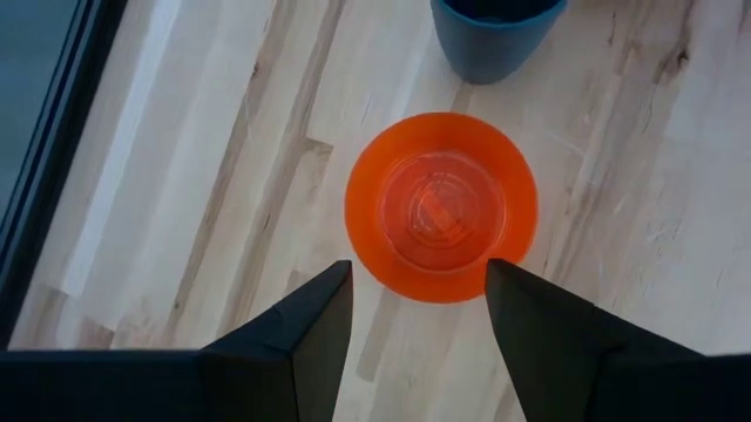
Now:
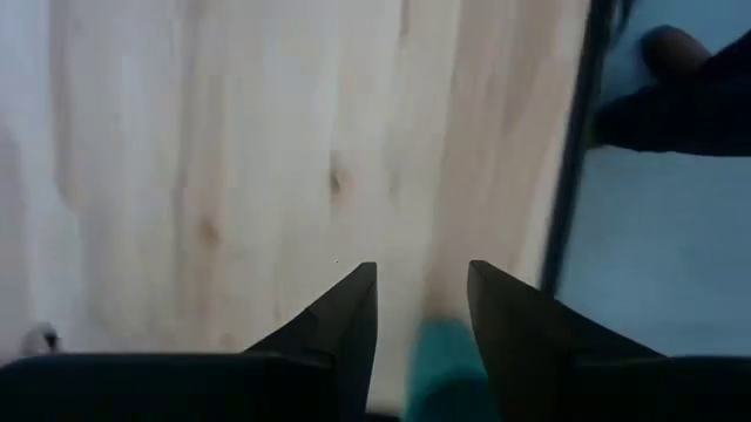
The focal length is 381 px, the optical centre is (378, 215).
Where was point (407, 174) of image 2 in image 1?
out of view
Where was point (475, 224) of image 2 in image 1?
out of view
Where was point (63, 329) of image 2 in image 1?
out of view
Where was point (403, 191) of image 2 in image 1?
out of view
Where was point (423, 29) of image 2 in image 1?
out of view
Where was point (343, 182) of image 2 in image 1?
out of view
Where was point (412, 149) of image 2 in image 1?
out of view
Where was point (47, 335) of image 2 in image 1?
out of view
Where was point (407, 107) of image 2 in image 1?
out of view
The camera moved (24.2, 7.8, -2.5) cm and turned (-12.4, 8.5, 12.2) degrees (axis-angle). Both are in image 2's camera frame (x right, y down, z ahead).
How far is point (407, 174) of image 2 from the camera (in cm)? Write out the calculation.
Same point in image 1: out of view, so can't triangulate
Depth by eye: about 31.8 cm
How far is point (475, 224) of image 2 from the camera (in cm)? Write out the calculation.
Same point in image 1: out of view, so can't triangulate
Depth by eye: about 32.5 cm
